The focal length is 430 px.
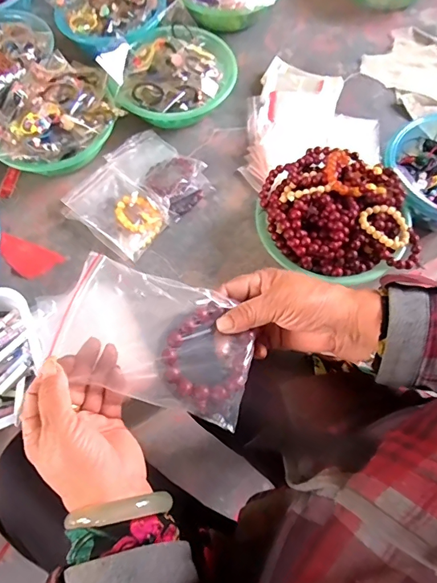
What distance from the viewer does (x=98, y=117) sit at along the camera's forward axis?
0.778 meters

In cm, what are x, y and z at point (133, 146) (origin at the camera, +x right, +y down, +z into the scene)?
(-16.2, -26.8, 82.3)

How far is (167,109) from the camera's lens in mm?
824

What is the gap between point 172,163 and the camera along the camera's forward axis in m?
0.811

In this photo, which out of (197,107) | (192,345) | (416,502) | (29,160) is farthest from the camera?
(197,107)

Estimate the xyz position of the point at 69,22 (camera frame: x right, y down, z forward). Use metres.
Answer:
(-0.307, -0.547, 0.914)

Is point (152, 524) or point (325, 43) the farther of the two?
point (325, 43)

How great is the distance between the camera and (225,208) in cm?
80.7

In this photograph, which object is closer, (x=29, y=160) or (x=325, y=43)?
(x=29, y=160)

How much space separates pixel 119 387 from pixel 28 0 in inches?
41.73

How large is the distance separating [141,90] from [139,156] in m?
0.132

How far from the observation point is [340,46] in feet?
3.279

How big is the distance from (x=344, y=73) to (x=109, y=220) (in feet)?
1.983

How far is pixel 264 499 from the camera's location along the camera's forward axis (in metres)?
0.353

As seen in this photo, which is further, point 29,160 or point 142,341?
point 29,160

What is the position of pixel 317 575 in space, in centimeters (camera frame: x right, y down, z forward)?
(5.2, 14.9, 21.8)

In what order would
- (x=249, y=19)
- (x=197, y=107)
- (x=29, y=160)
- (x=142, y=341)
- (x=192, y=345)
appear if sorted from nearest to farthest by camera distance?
(x=192, y=345)
(x=142, y=341)
(x=29, y=160)
(x=197, y=107)
(x=249, y=19)

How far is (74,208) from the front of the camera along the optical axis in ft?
2.508

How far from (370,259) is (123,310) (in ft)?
1.288

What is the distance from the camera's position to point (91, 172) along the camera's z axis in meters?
0.830

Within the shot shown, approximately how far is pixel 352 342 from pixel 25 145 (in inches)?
25.68

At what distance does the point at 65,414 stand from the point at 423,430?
0.231 m

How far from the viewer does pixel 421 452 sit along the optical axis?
237 mm
